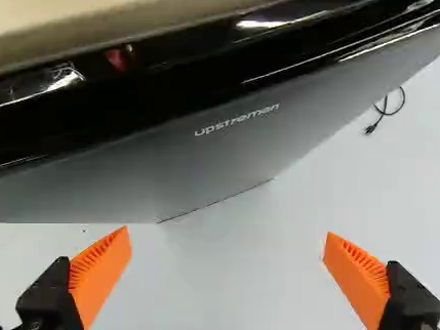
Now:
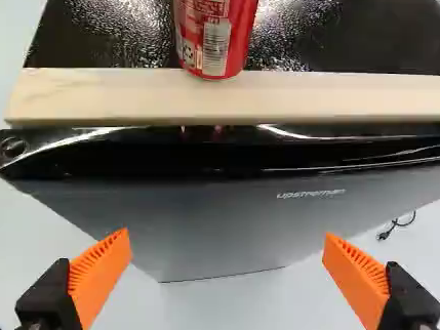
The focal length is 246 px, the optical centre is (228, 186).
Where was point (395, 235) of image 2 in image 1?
[382, 127]
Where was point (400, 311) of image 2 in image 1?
on the gripper
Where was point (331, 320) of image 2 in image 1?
[326, 220]
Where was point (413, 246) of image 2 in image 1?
[405, 134]
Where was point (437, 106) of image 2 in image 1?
out of view
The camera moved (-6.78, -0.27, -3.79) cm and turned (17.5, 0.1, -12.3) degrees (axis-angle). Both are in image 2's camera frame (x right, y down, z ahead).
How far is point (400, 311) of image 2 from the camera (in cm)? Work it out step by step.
In image 1: it moves with the camera, so can't triangulate
Estimated depth ≈ 11.1 cm
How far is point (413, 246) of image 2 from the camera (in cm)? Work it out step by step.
In image 1: (405, 134)
Lens distortion: small
With the camera's turn undone = (405, 134) rotated by (-17.5, -0.1, 12.3) degrees = (404, 248)
Disparity in x = 404 - 413 = -9 px, too small to triangulate
Estimated depth ≈ 106.3 cm
